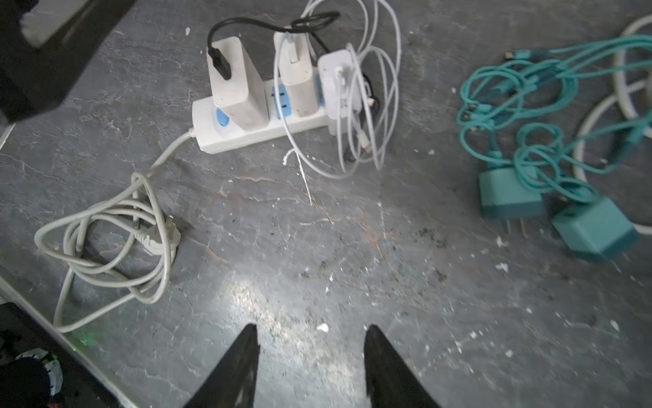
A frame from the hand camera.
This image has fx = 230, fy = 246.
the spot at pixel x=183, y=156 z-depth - 11.1 in
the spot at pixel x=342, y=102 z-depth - 7.3 in
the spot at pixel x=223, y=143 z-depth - 10.0 in
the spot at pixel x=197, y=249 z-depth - 10.7 in
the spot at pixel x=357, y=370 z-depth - 9.7 in
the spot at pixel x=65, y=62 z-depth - 3.6 in
